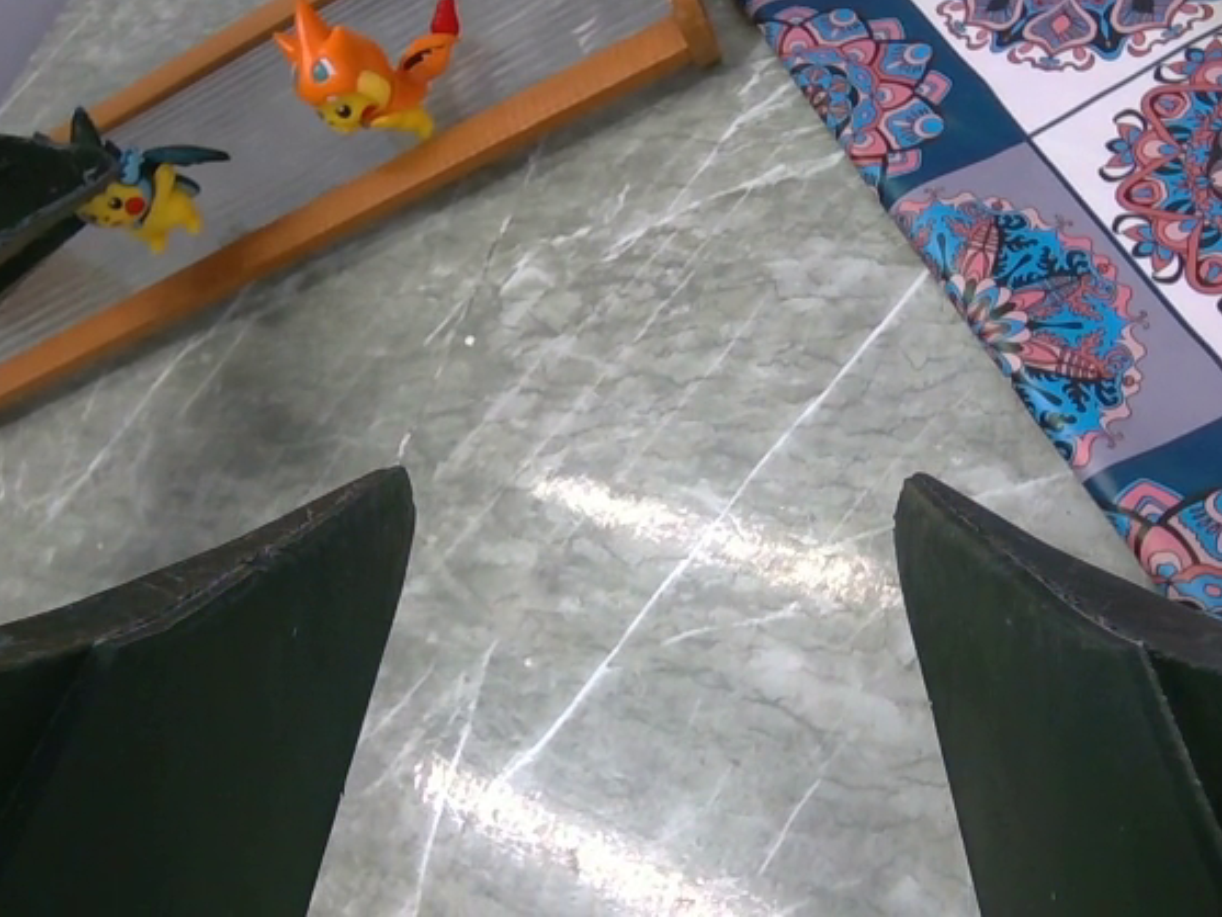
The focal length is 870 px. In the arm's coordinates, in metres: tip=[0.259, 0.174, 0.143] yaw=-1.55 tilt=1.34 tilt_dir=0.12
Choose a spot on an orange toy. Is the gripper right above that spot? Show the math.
Orange toy: pixel (345, 77)
Spot straight below the gripper: (837, 625)
Gap right in the picture ≈ -0.166 m
Gap up in the picture ≈ 0.213 m
Picture right, in the arm's axes = (cos(yaw), sin(yaw)) = (cos(-1.55), sin(-1.55)) = (0.021, -1.000)
Picture up, in the arm's axes = (-sin(yaw), cos(yaw)) = (1.000, 0.021)
Move = gap right × picture right + gap up × picture up = -0.166 × (0.021, -1.000) + 0.213 × (1.000, 0.021) = (0.210, 0.170) m
Goal = tip + move = (0.259, 0.174) + (0.210, 0.170) = (0.469, 0.344) m
Length of the move = √(0.210² + 0.170²) = 0.270 m
Lined up (within 0.02 m)? 0.270 ≥ 0.02, so no
